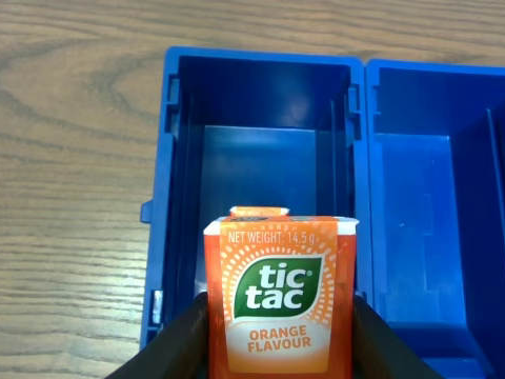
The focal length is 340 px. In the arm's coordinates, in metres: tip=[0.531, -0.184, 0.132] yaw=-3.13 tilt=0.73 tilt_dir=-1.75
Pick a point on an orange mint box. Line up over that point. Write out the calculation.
Orange mint box: at (281, 300)
Going straight down, the gripper lands at: (274, 316)
Gap right in the image ≈ -0.001 m
Gap up in the image ≈ 0.005 m
Image right, in the arm's axes = (cos(yaw), sin(yaw)) = (cos(-3.13), sin(-3.13)) = (-1.000, -0.012)
Image up, in the arm's axes = (-sin(yaw), cos(yaw)) = (0.012, -1.000)
Move = gap right × image right + gap up × image up = -0.001 × (-1.000, -0.012) + 0.005 × (0.012, -1.000) = (0.001, -0.005) m
New position = tip + move = (0.531, -0.184) + (0.001, -0.005) = (0.532, -0.189) m
Length of the move = √(0.001² + (-0.005)²) = 0.005 m
Already lined up (within 0.02 m)? 0.005 < 0.02, so yes
